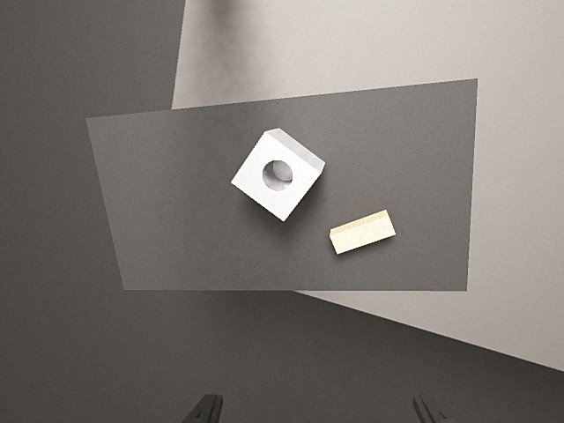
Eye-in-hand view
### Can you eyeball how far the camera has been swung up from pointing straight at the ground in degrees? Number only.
19

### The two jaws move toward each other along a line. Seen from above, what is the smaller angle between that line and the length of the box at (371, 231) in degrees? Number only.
23

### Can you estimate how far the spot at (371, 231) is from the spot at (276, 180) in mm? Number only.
121

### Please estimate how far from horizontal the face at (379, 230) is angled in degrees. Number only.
0

